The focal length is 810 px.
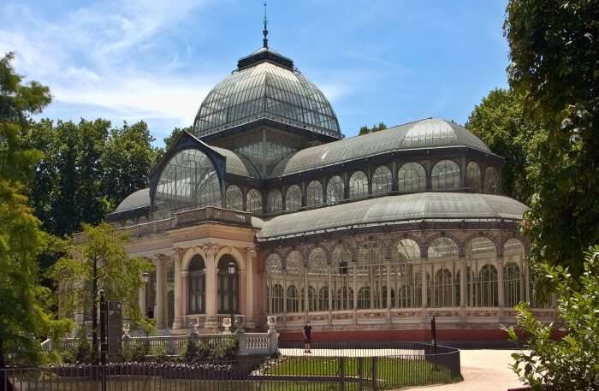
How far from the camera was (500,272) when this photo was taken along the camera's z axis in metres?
43.8

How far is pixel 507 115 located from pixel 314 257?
2201 centimetres

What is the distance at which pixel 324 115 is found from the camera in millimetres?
67000

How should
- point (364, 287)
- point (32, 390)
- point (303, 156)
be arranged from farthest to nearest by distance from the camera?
point (303, 156)
point (364, 287)
point (32, 390)

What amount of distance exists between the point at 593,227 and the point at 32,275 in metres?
17.3

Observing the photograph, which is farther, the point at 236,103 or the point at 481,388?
the point at 236,103

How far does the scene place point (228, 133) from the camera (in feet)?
205

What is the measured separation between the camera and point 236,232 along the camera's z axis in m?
51.9

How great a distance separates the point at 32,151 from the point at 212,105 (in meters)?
40.6

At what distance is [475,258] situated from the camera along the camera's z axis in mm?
47125

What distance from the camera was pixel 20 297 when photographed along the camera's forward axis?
24578mm

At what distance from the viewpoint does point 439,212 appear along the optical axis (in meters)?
45.6

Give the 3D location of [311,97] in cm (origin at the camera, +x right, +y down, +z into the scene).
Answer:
(102, -802, 6650)

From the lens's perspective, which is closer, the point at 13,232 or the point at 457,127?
the point at 13,232

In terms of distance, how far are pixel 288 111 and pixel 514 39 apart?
45855mm

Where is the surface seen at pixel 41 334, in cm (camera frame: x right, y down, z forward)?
(-839, 451, 2628)

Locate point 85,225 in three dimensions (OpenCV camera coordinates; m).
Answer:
(-10.40, 1.45, 39.25)

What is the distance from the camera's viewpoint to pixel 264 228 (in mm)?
54281

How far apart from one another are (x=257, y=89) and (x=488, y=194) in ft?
71.3

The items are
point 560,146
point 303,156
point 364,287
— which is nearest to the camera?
point 560,146

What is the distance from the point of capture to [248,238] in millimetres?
52594

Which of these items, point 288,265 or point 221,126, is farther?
point 221,126

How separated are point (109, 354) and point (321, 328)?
21547 mm
